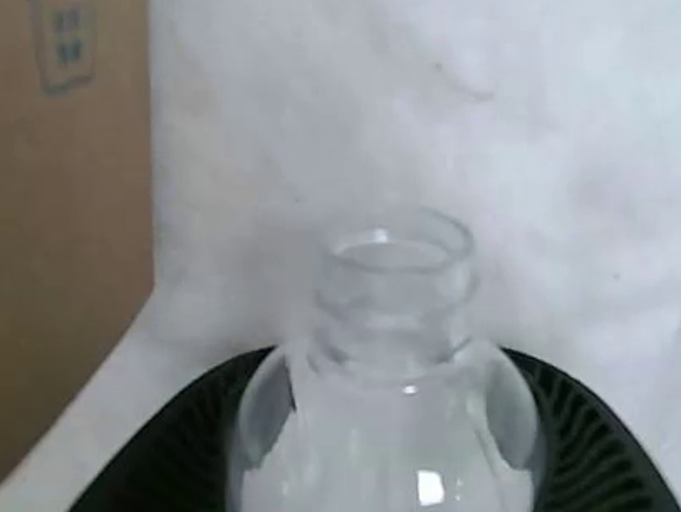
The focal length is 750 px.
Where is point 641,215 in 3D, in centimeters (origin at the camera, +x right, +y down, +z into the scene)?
(4.7, -0.6, 11.5)

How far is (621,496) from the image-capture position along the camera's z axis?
9.2 cm

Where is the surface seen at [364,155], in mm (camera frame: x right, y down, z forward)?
(4, -15, 117)

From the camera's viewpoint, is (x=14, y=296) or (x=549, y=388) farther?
(x=549, y=388)

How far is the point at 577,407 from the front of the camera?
0.361ft

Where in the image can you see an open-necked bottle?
(389, 470)

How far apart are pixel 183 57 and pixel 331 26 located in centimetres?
2.2

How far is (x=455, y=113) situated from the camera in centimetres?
11.3

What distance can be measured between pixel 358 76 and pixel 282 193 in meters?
0.022

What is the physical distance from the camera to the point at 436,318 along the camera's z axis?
0.122m

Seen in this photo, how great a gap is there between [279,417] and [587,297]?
0.055 meters

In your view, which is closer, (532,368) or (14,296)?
(14,296)

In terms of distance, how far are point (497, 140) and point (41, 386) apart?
0.071 meters

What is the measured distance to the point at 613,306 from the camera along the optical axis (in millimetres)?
123

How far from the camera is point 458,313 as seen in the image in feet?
0.399

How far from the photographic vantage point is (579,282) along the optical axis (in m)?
0.121

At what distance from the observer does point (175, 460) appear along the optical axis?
0.334ft
